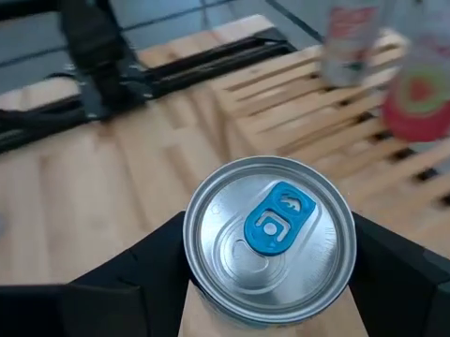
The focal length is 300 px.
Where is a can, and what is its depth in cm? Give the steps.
Position in the image: (271, 243)
Endpoints: (189, 261), (352, 220)
Apparent span = sqrt((352 - 189)**2 + (261 - 220)**2) = 168 px
Real span ~ 5.0 cm
Depth = focal length * real span / apparent span = 300 * 5.0 / 168 = 8.9 cm
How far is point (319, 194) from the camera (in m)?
0.10
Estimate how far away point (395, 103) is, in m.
0.26
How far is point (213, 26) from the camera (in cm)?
238.5
